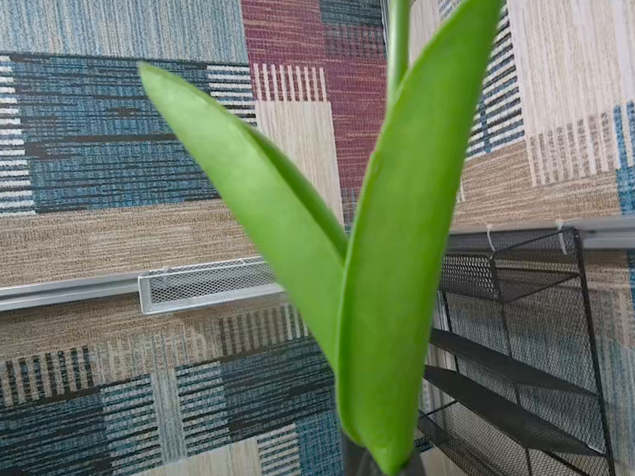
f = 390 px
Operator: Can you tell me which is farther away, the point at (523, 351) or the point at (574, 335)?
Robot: The point at (523, 351)
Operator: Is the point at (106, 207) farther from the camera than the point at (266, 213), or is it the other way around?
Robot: The point at (106, 207)
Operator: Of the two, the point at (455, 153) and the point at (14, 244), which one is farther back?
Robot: The point at (14, 244)
